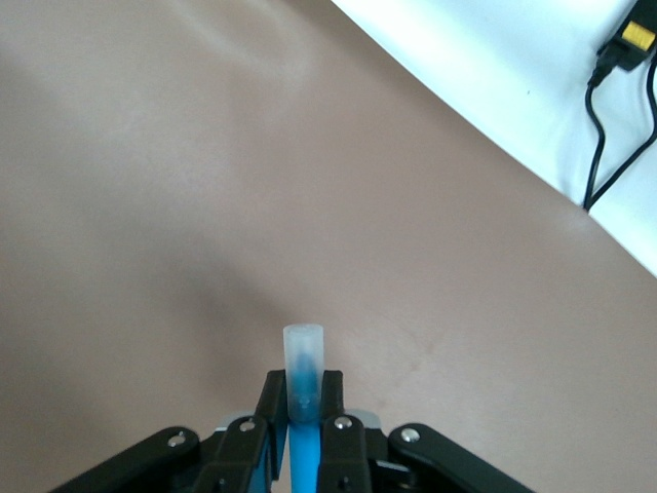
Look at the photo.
* **distance from the blue marker at x=302, y=395 to the point at x=78, y=338:** 327 millimetres
* **closest between the point at x=285, y=299 and the point at x=396, y=464:** The point at x=396, y=464
